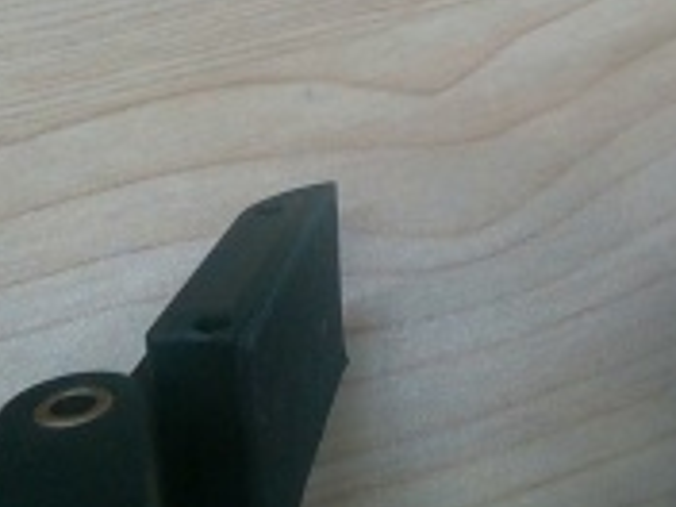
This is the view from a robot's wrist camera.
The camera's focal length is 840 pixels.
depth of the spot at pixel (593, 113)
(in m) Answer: 0.123 m
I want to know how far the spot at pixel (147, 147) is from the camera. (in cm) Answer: 13.1 cm
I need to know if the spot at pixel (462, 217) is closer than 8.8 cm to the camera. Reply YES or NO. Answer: NO
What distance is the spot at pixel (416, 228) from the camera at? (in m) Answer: 0.118 m
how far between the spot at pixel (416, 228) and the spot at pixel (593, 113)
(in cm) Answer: 3.3 cm
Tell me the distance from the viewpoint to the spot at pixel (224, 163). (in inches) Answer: 5.0 in
